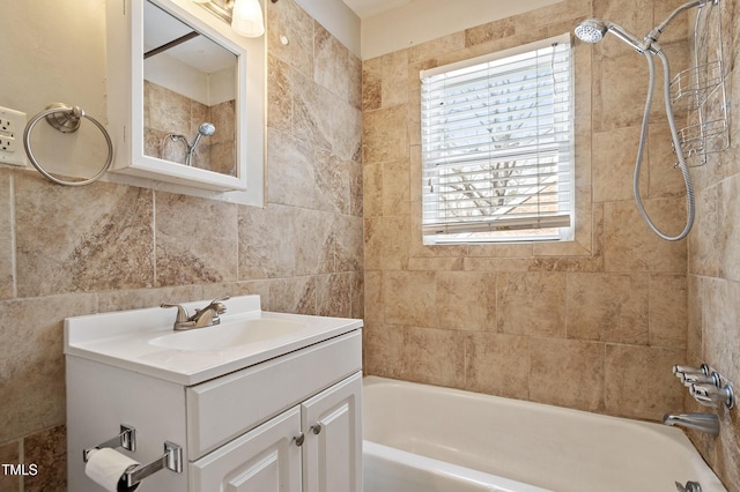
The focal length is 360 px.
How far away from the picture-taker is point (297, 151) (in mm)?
1766

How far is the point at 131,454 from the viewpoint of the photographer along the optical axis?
781 mm

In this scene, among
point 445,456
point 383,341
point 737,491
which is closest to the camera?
point 737,491

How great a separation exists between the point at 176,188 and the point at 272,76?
2.39 feet

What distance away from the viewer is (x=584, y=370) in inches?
66.9

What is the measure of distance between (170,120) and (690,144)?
1838mm

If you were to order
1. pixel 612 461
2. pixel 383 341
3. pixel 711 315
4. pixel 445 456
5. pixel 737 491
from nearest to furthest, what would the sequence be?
pixel 737 491 → pixel 711 315 → pixel 612 461 → pixel 445 456 → pixel 383 341

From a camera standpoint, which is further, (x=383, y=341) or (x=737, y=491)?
(x=383, y=341)

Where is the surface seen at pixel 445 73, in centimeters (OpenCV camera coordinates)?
(42, -96, 202)

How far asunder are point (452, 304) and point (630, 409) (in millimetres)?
899

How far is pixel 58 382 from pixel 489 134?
1982mm

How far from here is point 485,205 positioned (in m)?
1.93

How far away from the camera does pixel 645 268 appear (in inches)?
62.3

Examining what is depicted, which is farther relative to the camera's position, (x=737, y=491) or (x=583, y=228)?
(x=583, y=228)

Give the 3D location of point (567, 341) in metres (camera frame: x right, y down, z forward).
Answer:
(0.94, 0.46, 1.73)

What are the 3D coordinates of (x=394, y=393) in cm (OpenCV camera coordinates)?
(14, 83, 204)

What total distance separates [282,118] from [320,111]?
31cm

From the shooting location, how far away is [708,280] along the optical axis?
4.19 feet

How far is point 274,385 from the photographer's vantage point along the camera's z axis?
88 cm

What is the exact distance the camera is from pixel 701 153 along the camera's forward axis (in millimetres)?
1268

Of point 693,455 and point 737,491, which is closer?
point 737,491

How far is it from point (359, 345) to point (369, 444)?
46cm

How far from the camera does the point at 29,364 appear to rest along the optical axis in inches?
35.0
